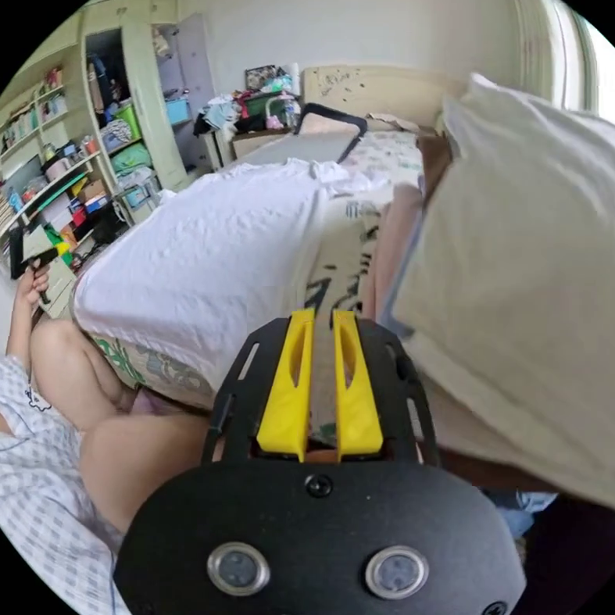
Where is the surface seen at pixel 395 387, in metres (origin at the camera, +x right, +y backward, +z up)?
(0.031, -0.072, -0.029)

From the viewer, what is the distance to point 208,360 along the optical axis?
0.279 metres

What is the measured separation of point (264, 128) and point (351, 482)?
97.67 inches

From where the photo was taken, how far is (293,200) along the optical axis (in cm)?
47.5

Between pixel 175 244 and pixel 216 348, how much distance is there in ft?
0.943

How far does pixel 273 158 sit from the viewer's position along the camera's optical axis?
0.812 metres

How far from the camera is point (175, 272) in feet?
1.193

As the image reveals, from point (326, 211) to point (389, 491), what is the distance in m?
0.482

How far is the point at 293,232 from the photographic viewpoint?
39.4cm

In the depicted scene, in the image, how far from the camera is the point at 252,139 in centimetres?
172.6

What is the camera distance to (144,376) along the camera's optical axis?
313 mm

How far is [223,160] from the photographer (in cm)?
200.5

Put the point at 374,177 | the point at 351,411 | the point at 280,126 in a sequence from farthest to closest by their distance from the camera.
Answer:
the point at 280,126 > the point at 374,177 > the point at 351,411

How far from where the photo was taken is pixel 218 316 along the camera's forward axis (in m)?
0.297

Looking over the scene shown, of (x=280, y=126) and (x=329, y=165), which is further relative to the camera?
(x=280, y=126)

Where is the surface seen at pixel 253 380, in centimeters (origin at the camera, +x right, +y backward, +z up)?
(-2.0, -7.9, -2.7)

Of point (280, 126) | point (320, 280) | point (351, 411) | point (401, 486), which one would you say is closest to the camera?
point (401, 486)

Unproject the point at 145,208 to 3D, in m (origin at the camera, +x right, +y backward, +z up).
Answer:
(-1.824, -1.980, 1.118)

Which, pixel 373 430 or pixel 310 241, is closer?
pixel 373 430

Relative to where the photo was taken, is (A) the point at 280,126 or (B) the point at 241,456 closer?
(B) the point at 241,456

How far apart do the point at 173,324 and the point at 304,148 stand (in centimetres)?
99.5

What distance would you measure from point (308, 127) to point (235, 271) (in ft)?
5.682

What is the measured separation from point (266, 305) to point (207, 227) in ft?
0.935
